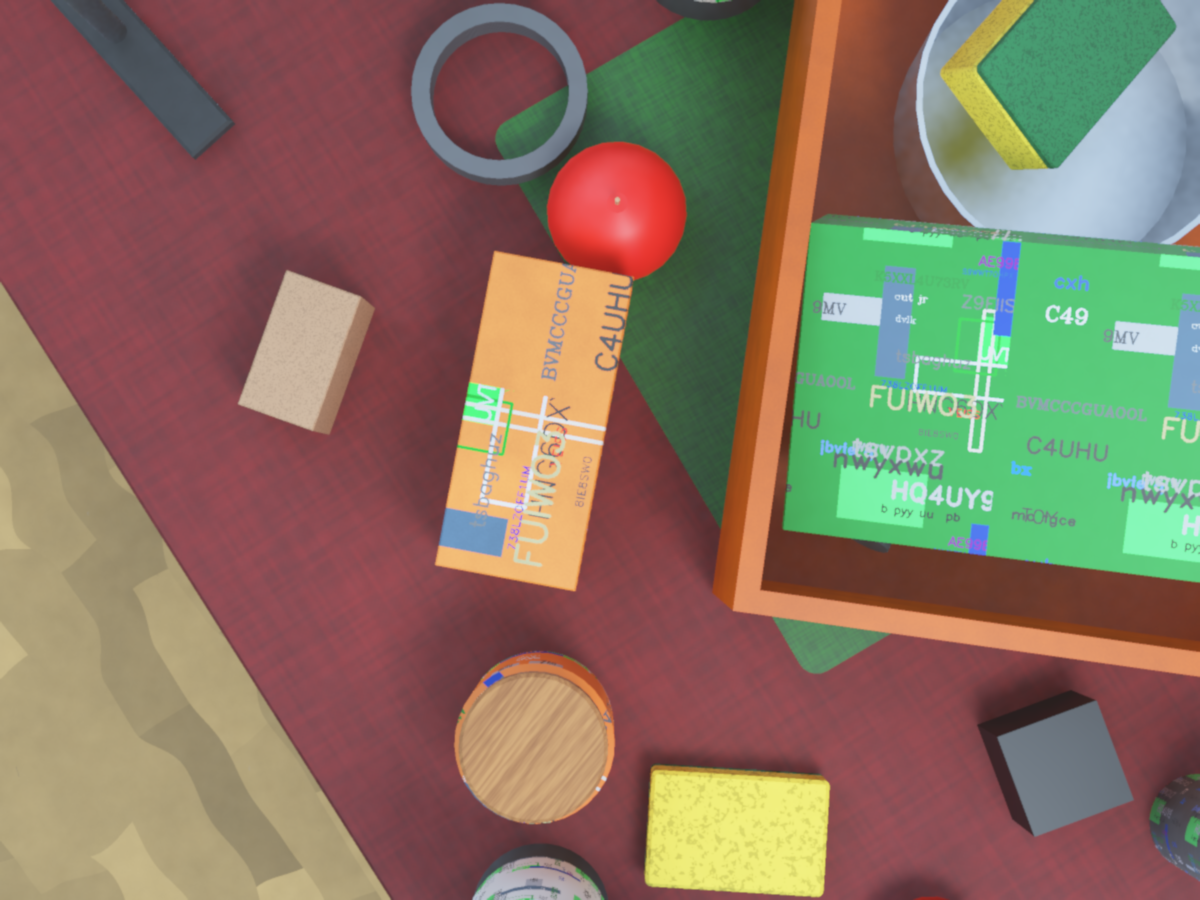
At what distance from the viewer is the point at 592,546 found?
1073 mm

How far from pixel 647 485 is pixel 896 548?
0.142 meters

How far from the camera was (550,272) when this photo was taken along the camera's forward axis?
38.74 inches

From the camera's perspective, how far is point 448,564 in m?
0.980

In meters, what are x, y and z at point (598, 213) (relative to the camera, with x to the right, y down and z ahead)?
(-0.001, -0.123, 1.008)

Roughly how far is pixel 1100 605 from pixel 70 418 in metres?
1.007

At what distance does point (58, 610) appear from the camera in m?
1.728

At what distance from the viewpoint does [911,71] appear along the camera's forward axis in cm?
102.8

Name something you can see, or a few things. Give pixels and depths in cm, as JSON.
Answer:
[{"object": "box", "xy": [307, 353], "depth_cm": 101.3}, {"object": "block", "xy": [1055, 762], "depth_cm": 101.5}]

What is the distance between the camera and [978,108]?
0.957m

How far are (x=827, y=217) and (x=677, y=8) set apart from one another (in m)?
0.188

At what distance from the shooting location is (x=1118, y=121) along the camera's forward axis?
107.2 cm

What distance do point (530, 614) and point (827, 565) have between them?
0.166m

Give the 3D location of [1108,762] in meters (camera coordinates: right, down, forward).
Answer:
(0.266, 0.164, 1.015)

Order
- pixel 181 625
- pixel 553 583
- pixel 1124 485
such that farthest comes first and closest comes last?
pixel 181 625 → pixel 553 583 → pixel 1124 485

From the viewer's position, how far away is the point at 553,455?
3.221 feet

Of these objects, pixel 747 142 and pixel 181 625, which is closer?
pixel 747 142

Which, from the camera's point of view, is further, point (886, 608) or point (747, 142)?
point (747, 142)
